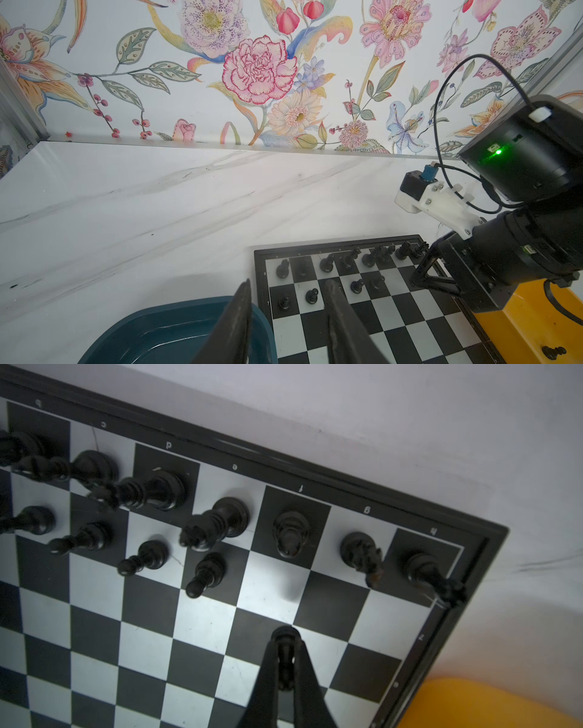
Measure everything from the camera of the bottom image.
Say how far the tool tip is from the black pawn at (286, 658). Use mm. 9
